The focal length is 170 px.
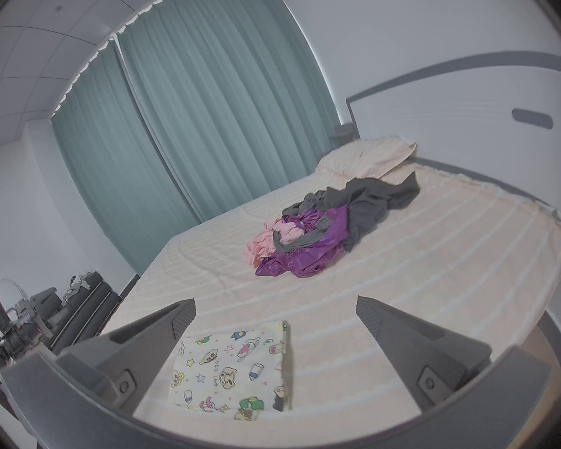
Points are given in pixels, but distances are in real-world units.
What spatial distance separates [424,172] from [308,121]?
1.20 m

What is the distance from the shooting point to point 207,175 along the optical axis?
1.60 m

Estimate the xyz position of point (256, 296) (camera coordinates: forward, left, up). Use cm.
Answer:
(50.6, 7.3, -22.2)

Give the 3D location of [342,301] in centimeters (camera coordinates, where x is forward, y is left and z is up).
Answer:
(38.2, -14.9, -18.4)

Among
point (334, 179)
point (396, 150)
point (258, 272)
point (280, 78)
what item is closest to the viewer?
point (258, 272)

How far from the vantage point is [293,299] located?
1.464 feet

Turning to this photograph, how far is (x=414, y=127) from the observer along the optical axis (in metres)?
0.67

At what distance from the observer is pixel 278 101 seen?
1362 millimetres

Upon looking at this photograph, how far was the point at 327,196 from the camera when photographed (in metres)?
0.63

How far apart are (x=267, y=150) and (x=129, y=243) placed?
2250mm

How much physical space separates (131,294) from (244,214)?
95.9cm

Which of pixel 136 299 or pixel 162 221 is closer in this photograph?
pixel 136 299

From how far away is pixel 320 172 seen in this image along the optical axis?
1274 mm

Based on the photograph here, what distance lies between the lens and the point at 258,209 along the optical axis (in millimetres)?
1159

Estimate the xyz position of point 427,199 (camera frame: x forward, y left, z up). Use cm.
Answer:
(51.4, -54.0, 8.5)

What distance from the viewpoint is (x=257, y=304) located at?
478 millimetres

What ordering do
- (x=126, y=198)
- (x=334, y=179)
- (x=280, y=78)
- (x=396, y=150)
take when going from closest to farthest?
(x=396, y=150) < (x=334, y=179) < (x=280, y=78) < (x=126, y=198)

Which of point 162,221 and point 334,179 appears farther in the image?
point 162,221

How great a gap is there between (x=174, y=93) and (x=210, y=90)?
37.0 centimetres

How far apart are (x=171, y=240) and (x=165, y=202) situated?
537mm

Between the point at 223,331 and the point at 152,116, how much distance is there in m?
1.94

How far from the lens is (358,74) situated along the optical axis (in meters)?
0.86

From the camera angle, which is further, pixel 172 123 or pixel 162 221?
pixel 162 221
